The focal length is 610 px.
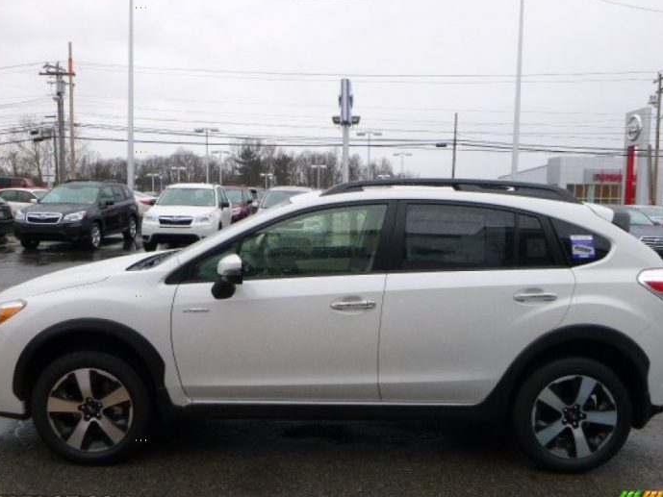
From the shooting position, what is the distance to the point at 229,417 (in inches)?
142

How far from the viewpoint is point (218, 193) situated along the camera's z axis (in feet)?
53.5

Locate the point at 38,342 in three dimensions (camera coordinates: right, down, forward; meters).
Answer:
(-1.69, 0.54, 3.49)

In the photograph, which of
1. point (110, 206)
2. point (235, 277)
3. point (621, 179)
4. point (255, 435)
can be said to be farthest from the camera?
point (621, 179)

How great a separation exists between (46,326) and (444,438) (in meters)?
2.62

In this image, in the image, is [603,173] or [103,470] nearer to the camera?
[103,470]

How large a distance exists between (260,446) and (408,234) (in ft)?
5.49

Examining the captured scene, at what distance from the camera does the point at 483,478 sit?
11.6ft

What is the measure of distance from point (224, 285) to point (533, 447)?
2022 millimetres

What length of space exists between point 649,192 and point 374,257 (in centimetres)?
5081

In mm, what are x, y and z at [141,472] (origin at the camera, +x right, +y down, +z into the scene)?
(-1101, 1302, 3516)

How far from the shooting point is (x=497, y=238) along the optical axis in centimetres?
366

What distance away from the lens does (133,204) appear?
1892 centimetres

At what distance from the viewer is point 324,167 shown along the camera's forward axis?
7616 centimetres

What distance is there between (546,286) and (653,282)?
25.5 inches

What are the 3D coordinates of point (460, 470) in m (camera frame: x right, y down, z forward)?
(0.77, 1.32, 3.62)

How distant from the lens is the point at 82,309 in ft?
11.5

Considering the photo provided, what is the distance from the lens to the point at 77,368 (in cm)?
352

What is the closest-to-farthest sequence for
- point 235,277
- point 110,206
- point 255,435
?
point 235,277 → point 255,435 → point 110,206

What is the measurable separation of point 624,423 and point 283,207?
2393 mm

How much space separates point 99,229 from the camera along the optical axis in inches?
635

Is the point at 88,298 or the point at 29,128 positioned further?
the point at 29,128

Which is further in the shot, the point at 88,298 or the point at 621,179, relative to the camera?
the point at 621,179
